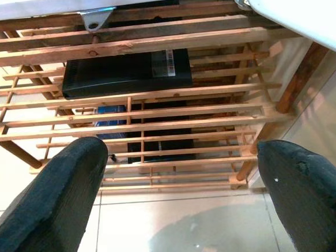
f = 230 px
Input: the depth at the spot at pixel <309, 218>? [inches] Return JSON.
Output: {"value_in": 2.8}
Input: The wooden pallet located at <150, 110> vs the spot at pixel <18, 91>, which is nearer the lens? Return JSON.
Output: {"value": "wooden pallet located at <150, 110>"}
Input: Estimate depth: the spot at pixel <48, 202>. [inches] Return JSON.
Output: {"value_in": 2.3}
Input: Which is more close to camera, the spot at pixel <138, 67> or the spot at pixel <217, 174>? Return JSON.
Output: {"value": "spot at pixel <138, 67>"}
Input: How far does the camera sit from the spot at pixel <50, 84>? [inches] Return JSON.
Output: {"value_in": 20.7}
Input: Estimate how far from the lens the spot at pixel <150, 84> is. [inches] Return JSON.
Output: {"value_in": 17.2}
